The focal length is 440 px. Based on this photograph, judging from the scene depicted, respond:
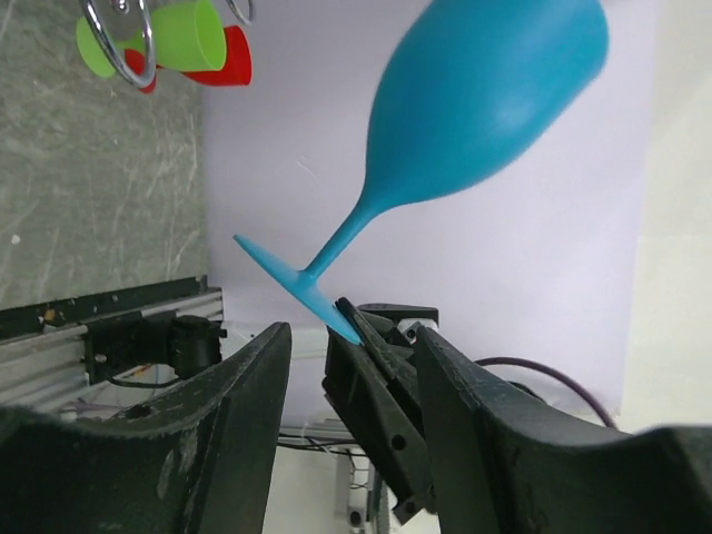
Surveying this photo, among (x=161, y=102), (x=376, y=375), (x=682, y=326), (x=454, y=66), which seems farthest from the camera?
(x=682, y=326)

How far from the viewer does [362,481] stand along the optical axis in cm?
90.8

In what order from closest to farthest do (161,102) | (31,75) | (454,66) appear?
(454,66)
(31,75)
(161,102)

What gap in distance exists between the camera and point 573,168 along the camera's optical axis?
80.0cm

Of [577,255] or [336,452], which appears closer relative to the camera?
[577,255]

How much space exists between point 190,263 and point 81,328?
28.7 centimetres

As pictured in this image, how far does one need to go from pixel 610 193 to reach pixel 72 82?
2.847 ft

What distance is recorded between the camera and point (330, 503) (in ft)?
3.06

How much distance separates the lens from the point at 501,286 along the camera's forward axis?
84.7 cm

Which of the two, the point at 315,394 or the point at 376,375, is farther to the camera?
the point at 315,394

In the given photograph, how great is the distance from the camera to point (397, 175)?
18.7 cm

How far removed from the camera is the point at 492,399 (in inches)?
3.21

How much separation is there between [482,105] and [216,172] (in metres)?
0.83

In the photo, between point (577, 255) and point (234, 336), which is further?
point (577, 255)

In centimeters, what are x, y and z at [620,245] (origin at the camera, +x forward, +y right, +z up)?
(80.2, 49.4, 4.6)

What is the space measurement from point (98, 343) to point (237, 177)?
0.46 metres

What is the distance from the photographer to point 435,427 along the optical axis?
0.361 ft

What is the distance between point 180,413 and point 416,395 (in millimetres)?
176

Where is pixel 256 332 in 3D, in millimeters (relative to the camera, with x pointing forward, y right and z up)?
(631, -143, -90)

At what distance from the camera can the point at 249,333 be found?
0.62 m

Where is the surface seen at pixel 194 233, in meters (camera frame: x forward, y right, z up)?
(0.831, -0.308, 0.071)

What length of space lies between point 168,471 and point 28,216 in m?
0.54

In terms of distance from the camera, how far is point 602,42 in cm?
17.5
